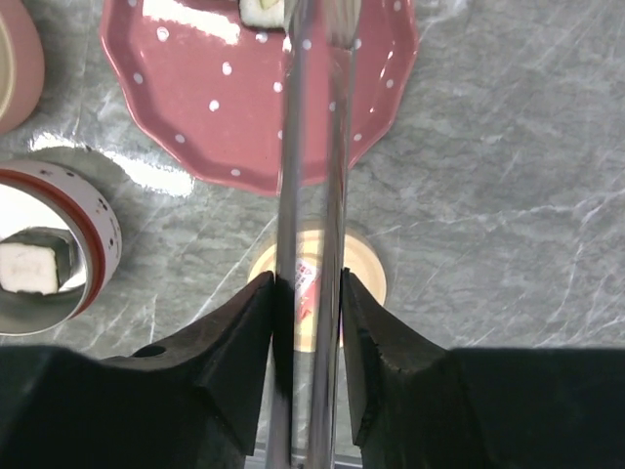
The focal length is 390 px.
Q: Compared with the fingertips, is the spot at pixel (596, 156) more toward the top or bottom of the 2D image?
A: top
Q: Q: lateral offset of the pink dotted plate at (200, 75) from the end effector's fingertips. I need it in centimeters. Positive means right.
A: -7.6
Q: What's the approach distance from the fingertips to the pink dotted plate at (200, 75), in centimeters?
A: 16.3
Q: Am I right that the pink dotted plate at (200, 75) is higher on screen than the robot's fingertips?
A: yes
